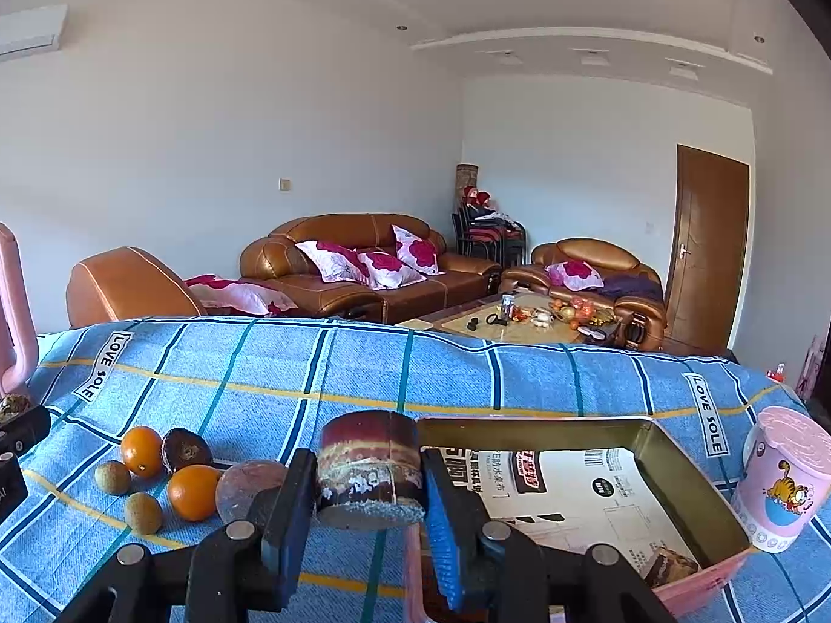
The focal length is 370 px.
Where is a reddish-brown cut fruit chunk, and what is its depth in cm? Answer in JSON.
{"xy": [369, 473], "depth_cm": 10.0}
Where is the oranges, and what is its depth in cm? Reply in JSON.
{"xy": [193, 491], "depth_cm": 19.5}
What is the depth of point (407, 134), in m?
3.20
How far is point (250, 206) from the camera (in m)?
2.33
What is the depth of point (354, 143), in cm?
279.2
